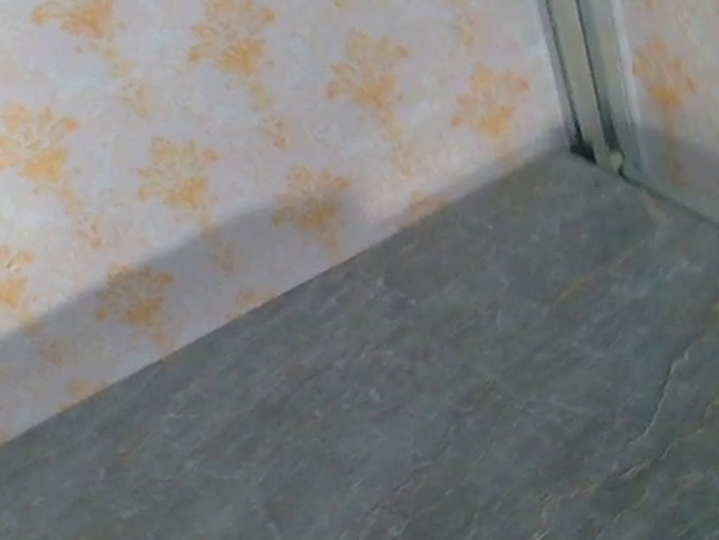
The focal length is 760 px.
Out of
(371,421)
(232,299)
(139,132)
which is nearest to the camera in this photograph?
(371,421)

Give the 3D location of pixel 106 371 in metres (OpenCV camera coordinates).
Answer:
(-0.187, 0.074, 0.536)

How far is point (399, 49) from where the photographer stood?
51.7cm

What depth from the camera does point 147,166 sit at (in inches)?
19.34

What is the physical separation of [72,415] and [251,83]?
0.253m

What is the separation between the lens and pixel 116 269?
1.676ft

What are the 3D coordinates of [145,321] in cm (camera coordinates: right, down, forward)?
(-15.5, 3.7, 53.2)

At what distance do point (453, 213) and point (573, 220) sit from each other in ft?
0.281

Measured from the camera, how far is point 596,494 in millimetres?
309

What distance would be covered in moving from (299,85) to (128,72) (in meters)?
0.111

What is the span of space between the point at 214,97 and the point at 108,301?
0.524ft

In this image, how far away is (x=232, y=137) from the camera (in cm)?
50.3

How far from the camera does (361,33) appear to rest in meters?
0.505

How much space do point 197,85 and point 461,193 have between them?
0.203 m

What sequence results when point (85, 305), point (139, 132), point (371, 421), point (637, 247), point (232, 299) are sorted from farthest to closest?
point (232, 299)
point (85, 305)
point (139, 132)
point (637, 247)
point (371, 421)

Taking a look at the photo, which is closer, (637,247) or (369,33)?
(637,247)

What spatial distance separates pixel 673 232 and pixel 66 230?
14.50 inches

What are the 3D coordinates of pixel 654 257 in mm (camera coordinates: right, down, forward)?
(153, -6, 416)

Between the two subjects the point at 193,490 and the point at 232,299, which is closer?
the point at 193,490

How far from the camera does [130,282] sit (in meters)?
0.518

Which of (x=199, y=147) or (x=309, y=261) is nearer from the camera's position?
(x=199, y=147)

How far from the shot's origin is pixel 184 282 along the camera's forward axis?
1.742 feet

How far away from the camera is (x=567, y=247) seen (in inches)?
17.70
